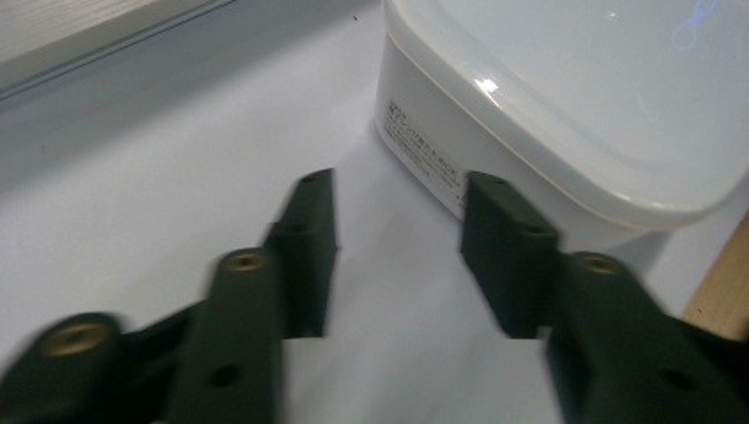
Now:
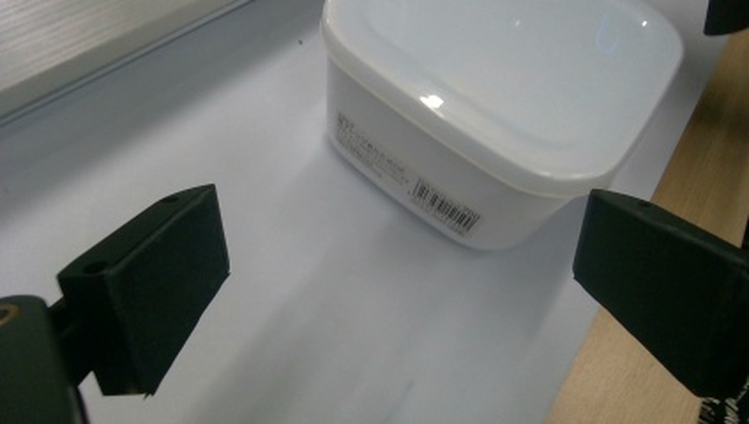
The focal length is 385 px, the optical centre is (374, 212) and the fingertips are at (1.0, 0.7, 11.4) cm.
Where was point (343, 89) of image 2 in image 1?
[400, 75]
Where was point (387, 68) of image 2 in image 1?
[456, 56]
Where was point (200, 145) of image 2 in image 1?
[239, 121]
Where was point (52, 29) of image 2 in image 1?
out of view
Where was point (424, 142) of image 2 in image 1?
[487, 145]
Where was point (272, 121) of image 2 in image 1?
[317, 101]
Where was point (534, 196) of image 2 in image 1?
[604, 221]
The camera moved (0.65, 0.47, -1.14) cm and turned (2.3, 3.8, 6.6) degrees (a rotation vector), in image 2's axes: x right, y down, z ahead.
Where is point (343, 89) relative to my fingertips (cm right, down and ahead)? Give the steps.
Match in image 1: (400, 75)
Lens distortion: small
With the camera's turn undone = (400, 75) rotated by (-2.3, -3.8, -6.6) degrees = (360, 92)
Disparity in x = 360 - 343 = 17 px
Pixels from centre = 360 - 374 = -14 px
Depth = (focal length * move right - pixels from centre * move ahead) / disparity = (385 * 0.65 - (-14) * (-1.14)) / 17 = (250.25 - 15.96) / 17 = 234.29 / 17 = 13.8 cm
Right of the camera = (x - centre x) * depth / focal length = (343 - 374) * 13.8 / 385 = -1.1 cm
Down from the camera = (y - centre y) * depth / focal length = (89 - 212) * 13.8 / 385 = -4.4 cm
Offset = (right, down, depth) - fingertips = (-1.1, -4.4, 13.8) - (1.0, 0.7, 11.4) = (-2.1, -5.1, 2.4) cm
Between the fingers? no
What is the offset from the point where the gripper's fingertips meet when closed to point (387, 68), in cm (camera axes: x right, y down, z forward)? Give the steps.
Match in image 1: (456, 56)
Lens distortion: small
With the camera's turn undone = (456, 56) rotated by (-2.3, -3.8, -6.6) degrees = (412, 68)
Disparity in x = 412 - 387 = 25 px
Pixels from centre = 412 - 374 = 38 px
Depth = (focal length * move right - pixels from centre * move ahead) / disparity = (385 * 0.65 - 38 * (-1.14)) / 25 = (250.25 - (-43.32)) / 25 = 293.57 / 25 = 11.7 cm
Right of the camera = (x - centre x) * depth / focal length = (387 - 374) * 11.7 / 385 = 0.4 cm
Down from the camera = (y - centre y) * depth / focal length = (68 - 212) * 11.7 / 385 = -4.4 cm
Offset = (right, down, depth) - fingertips = (0.4, -4.4, 11.7) - (1.0, 0.7, 11.4) = (-0.6, -5.1, 0.3) cm
Between the fingers? no
